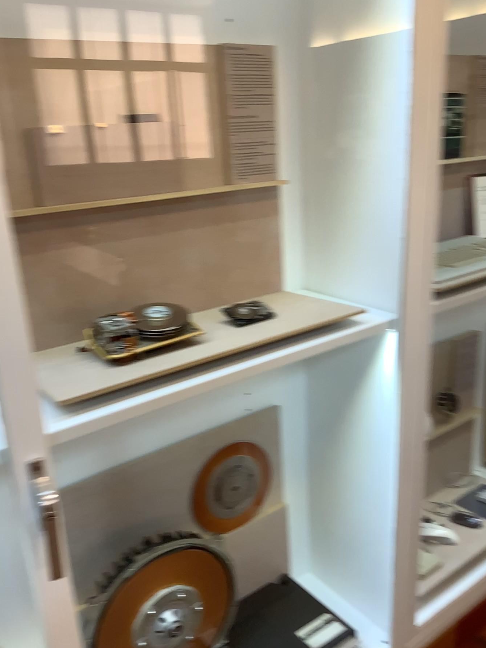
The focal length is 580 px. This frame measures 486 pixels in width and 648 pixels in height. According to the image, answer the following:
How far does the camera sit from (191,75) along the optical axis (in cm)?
130

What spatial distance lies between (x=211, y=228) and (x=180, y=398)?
479 millimetres

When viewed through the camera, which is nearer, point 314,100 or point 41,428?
point 41,428

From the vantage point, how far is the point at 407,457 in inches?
57.3

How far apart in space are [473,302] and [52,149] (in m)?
1.14

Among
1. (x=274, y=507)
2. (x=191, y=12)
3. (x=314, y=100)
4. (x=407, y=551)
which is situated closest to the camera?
(x=191, y=12)

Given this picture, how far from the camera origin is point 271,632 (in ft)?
5.29

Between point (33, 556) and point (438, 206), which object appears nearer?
point (33, 556)

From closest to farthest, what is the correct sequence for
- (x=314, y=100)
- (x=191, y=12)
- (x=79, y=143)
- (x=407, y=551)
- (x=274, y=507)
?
(x=79, y=143)
(x=191, y=12)
(x=314, y=100)
(x=407, y=551)
(x=274, y=507)

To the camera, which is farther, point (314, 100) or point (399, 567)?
point (399, 567)

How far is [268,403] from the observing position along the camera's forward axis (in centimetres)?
167

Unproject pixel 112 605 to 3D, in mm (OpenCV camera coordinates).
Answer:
(-286, 618, 1291)

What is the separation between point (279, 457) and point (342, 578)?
42 centimetres

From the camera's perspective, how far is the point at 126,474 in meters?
1.44

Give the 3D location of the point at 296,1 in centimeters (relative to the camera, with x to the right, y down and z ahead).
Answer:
(13, -78, 139)

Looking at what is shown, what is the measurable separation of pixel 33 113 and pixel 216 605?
4.01 ft

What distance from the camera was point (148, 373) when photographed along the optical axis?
3.49 feet

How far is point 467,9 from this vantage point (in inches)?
70.5

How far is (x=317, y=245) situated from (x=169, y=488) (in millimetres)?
754

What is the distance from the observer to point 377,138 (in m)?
1.32

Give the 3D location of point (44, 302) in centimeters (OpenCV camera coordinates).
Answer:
(-41, -4, 119)

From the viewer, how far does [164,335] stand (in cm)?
116

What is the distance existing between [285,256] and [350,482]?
67 centimetres
